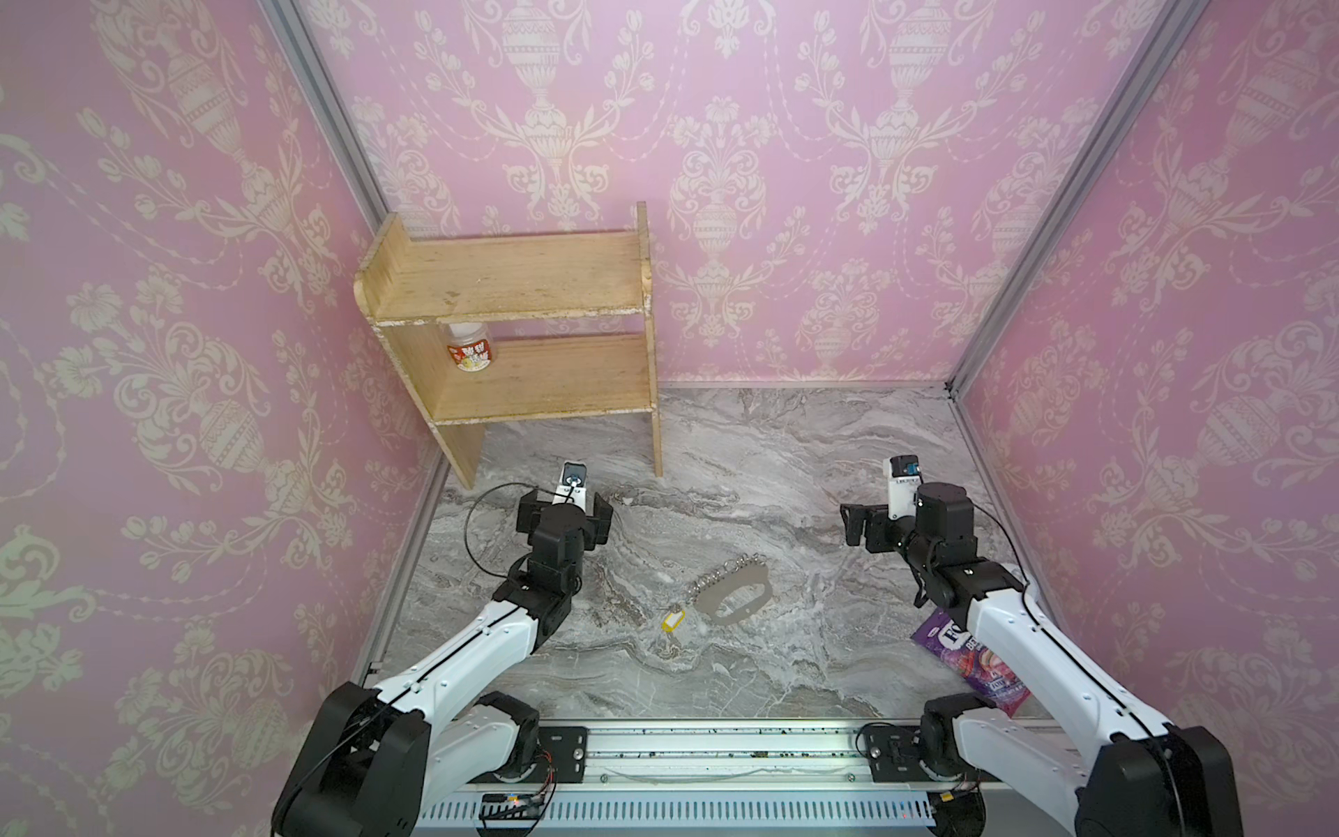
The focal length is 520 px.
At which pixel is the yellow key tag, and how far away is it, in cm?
(671, 622), 87.3 cm
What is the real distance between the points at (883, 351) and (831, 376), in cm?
13.2
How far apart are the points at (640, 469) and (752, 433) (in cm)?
26.4
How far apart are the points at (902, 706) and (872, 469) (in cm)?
45.2
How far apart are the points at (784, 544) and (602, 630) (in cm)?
36.4
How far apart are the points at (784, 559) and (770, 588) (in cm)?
6.3
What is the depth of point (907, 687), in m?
0.81
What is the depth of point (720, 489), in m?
1.05
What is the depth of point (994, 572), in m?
0.60
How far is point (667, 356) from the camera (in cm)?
121.1
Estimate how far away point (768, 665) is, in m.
0.83
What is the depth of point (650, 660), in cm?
83.6
